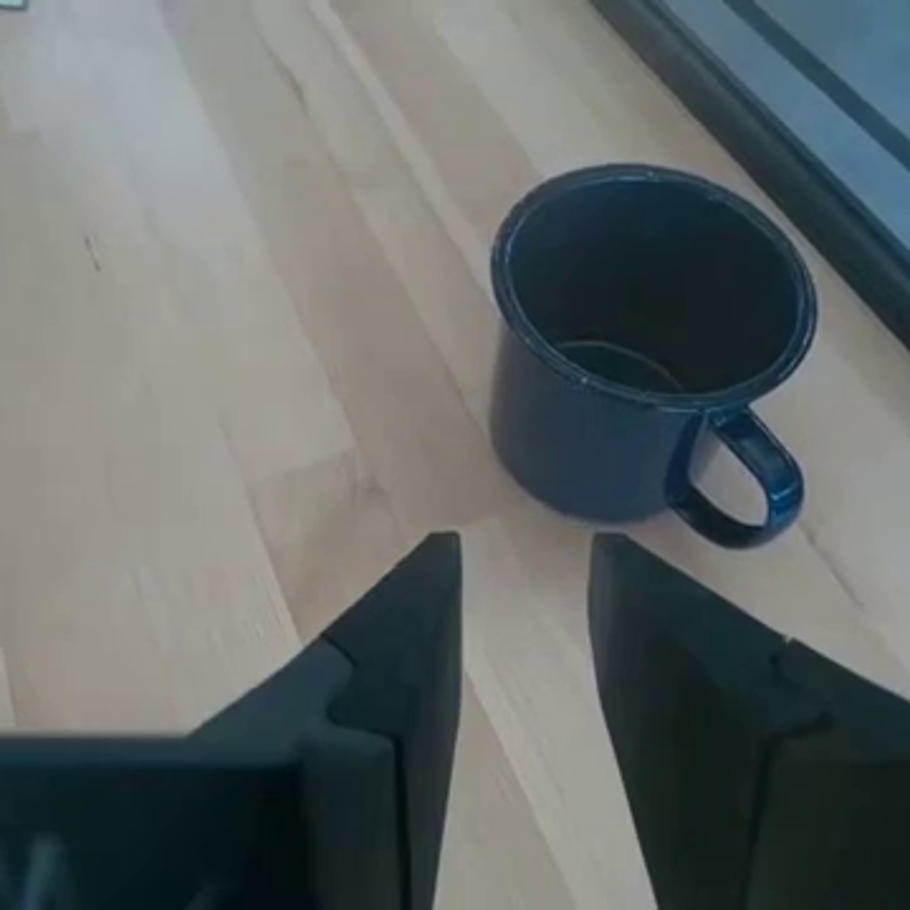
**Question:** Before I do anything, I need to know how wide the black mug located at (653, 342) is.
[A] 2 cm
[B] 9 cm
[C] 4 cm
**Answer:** B

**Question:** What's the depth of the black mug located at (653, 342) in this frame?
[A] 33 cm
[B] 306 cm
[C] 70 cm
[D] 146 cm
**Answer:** A

